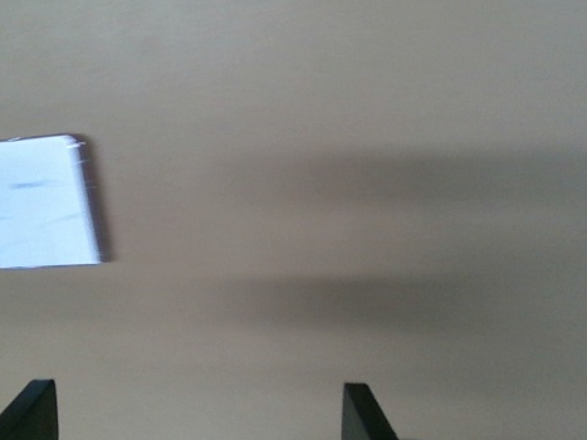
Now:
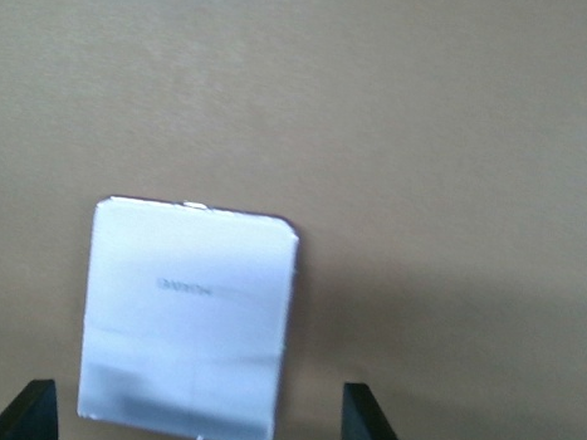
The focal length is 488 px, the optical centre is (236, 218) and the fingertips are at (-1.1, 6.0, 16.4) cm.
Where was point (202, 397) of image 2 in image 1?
[54, 243]
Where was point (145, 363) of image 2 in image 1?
[19, 232]
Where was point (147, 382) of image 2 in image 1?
[24, 242]
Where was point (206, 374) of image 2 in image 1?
[51, 229]
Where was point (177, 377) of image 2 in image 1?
[38, 235]
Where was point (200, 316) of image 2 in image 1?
[37, 199]
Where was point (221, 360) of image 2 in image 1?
[56, 220]
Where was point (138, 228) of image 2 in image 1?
out of view
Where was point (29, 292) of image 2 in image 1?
out of view
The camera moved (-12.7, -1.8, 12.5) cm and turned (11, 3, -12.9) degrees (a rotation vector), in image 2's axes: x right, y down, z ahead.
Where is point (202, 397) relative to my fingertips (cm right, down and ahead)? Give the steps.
In image 1: (54, 243)
Lens distortion: small
With the camera's turn undone = (54, 243) rotated by (-11, -3, 12.9) degrees = (8, 293)
Parallax in x = 8 - 202 = -194 px
Pixels from centre = 8 - 236 = -228 px
Depth = (focal length · move right - pixels from centre · move ahead) / parallax = (488 · (-12.7) - (-228) · 12.5) / (-194) = (-6197.6 - (-2850)) / (-194) = -3347.6 / (-194) = 17.3 cm
Right of the camera = (x - centre x) · depth / focal length = (202 - 236) · 17.3 / 488 = -1.2 cm
Down from the camera = (y - centre y) · depth / focal length = (397 - 218) · 17.3 / 488 = 6.3 cm
From the fingertips = (right, down, depth) - fingertips = (-1.2, 6.3, 17.3) - (-1.1, 6.0, 16.4) = (-0.1, 0.3, 0.9) cm
Between the fingers? maybe
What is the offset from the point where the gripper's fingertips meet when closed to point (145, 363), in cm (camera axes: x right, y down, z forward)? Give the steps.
In image 1: (19, 232)
Lens distortion: small
With the camera's turn undone = (19, 232) rotated by (-11, -3, 12.9) degrees = (-24, 274)
Parallax in x = -24 - 145 = -169 px
Pixels from centre = -24 - 236 = -260 px
Depth = (focal length · move right - pixels from centre · move ahead) / parallax = (488 · (-12.7) - (-260) · 12.5) / (-169) = (-6197.6 - (-3250)) / (-169) = -2947.6 / (-169) = 17.4 cm
Right of the camera = (x - centre x) · depth / focal length = (145 - 236) · 17.4 / 488 = -3.2 cm
Down from the camera = (y - centre y) · depth / focal length = (363 - 218) · 17.4 / 488 = 5.2 cm
From the fingertips = (right, down, depth) - fingertips = (-3.2, 5.2, 17.4) - (-1.1, 6.0, 16.4) = (-2.1, -0.8, 1.0) cm
Between the fingers? maybe
